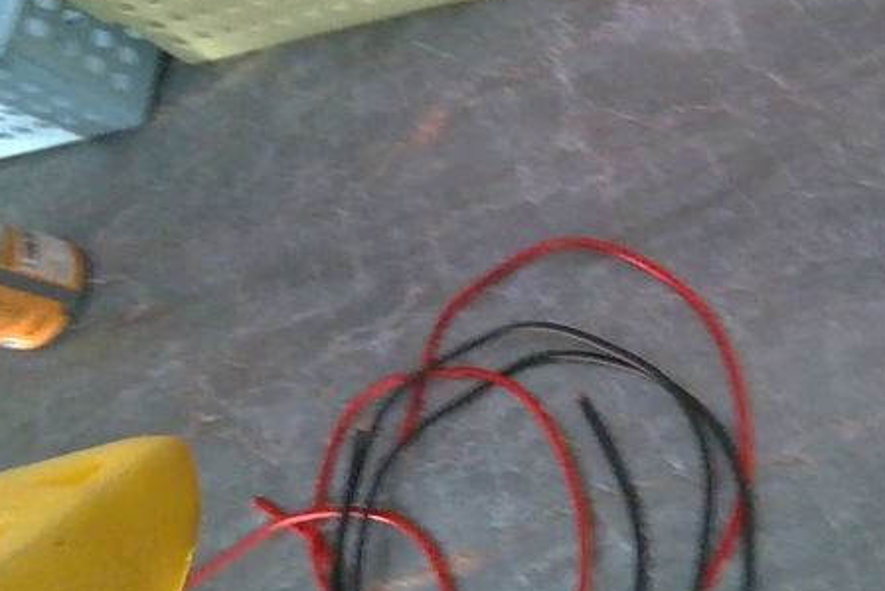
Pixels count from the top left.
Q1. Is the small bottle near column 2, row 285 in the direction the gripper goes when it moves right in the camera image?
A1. no

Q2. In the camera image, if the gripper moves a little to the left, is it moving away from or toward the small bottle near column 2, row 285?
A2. toward

